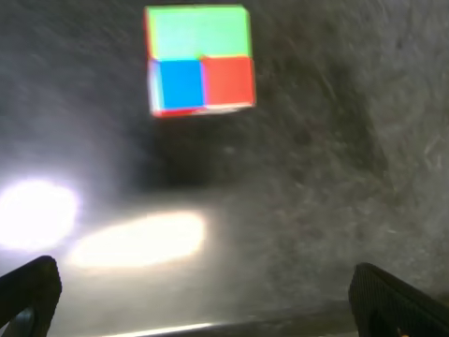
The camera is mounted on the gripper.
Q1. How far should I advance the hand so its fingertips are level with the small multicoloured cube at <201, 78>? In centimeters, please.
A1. 8.6 centimeters

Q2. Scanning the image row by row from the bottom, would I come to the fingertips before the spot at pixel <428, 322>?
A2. no

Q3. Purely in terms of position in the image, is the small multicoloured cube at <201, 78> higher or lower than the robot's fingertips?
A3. higher

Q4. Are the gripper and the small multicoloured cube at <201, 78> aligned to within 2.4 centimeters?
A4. no

